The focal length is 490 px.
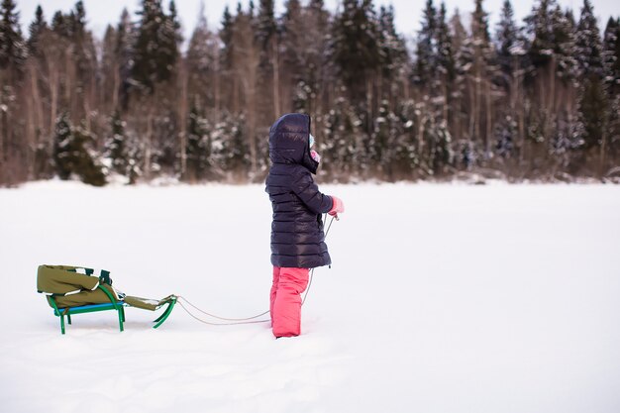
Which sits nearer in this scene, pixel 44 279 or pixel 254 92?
pixel 44 279

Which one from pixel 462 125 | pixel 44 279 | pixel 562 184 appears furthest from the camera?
pixel 462 125

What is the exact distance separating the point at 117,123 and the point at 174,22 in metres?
14.8

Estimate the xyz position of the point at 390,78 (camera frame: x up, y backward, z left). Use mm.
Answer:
(8973, -34188, -5669)

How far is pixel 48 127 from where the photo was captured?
28781 mm

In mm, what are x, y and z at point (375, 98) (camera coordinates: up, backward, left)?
(7464, -33656, -4554)

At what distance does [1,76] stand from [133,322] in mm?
30744

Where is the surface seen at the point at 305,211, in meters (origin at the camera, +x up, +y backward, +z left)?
(-0.03, -3.28, 0.03)

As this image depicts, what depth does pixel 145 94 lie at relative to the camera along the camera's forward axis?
33281 millimetres

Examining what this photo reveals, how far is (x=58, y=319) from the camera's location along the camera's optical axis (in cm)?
354

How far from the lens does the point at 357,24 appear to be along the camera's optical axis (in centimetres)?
3312

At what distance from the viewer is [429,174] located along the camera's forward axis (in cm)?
2672

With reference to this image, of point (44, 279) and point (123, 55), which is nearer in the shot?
point (44, 279)

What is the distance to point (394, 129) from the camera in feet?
93.8

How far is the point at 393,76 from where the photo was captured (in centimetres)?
3419

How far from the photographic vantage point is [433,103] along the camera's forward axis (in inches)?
1335

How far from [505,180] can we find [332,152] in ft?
30.7

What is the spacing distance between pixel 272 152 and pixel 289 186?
0.89 feet

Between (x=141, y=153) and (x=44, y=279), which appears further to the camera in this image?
(x=141, y=153)

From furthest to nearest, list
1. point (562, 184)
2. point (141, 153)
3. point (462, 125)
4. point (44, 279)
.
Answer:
point (462, 125) → point (141, 153) → point (562, 184) → point (44, 279)

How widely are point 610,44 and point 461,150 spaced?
1489 cm

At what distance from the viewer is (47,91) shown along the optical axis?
31859 mm

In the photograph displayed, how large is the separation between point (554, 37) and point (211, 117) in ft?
81.8
